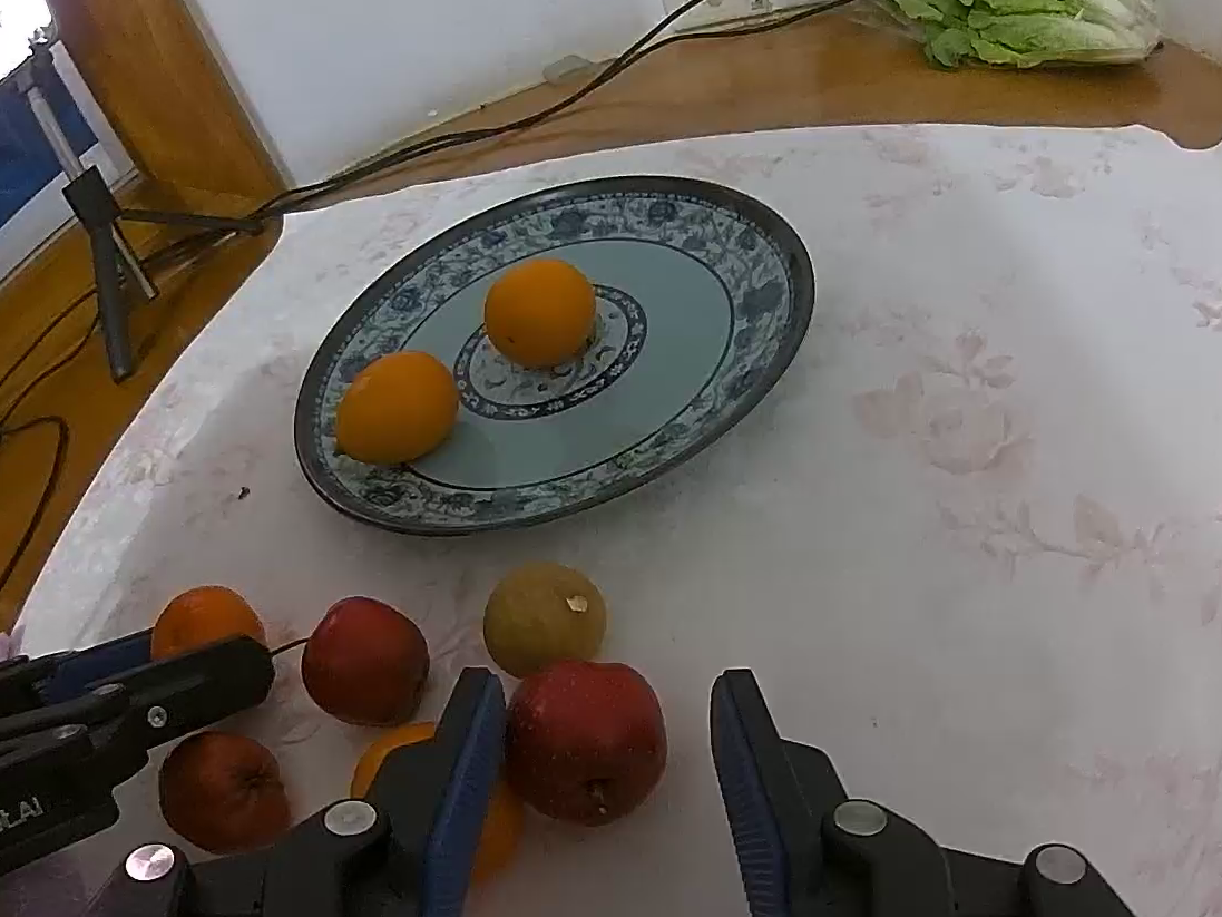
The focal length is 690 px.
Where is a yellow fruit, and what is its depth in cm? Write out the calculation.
Location: (541, 305)
Opposite edges: (485, 313), (595, 313)
Apparent span = 595 - 485 = 110 px
Physical span ~ 3.4 cm
Depth = focal length * physical span / apparent span = 690 * 3.4 / 110 = 21.3 cm
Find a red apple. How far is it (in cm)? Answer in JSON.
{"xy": [225, 798], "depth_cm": 13.0}
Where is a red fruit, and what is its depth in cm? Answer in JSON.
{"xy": [585, 728], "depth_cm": 11.5}
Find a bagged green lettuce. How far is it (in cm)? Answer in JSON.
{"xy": [999, 3], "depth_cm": 29.2}
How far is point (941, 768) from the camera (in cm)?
11.9
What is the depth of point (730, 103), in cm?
34.6
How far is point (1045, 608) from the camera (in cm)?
13.1
